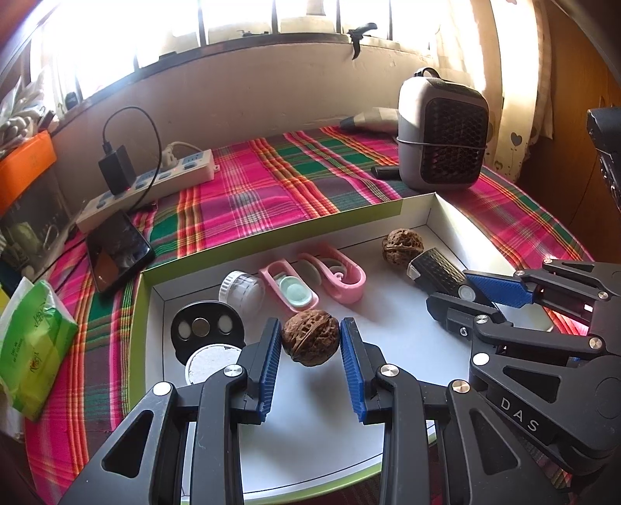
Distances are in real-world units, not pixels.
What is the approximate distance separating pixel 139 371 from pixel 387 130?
1.565ft

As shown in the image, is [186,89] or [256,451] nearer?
[256,451]

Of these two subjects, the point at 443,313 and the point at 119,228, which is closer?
the point at 443,313

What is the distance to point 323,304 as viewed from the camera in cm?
15.4

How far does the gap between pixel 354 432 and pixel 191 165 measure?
34.0cm

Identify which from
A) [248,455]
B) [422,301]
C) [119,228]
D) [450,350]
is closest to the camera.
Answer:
[248,455]

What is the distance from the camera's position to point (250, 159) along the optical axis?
336 mm

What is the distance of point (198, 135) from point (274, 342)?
17.63 inches

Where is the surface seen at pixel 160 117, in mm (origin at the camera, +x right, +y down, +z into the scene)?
(-284, -278, 323)

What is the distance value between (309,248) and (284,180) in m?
0.143

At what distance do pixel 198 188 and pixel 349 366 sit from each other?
28.9 centimetres

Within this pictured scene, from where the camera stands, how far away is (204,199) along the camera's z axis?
254mm

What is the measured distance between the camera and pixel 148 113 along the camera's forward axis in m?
0.306

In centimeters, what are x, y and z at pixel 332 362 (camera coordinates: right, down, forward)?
(1.2, 5.5, 12.7)

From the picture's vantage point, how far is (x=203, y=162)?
0.287m

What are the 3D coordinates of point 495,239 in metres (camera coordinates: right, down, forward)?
(0.188, -0.025, 0.189)

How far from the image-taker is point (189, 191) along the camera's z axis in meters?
0.280

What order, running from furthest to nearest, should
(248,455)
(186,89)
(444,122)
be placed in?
(186,89) → (444,122) → (248,455)

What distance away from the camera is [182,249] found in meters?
0.201

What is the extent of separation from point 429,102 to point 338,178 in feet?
0.447

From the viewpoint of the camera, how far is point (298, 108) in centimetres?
41.8

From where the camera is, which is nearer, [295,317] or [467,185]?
[295,317]

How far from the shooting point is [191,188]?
28.4cm
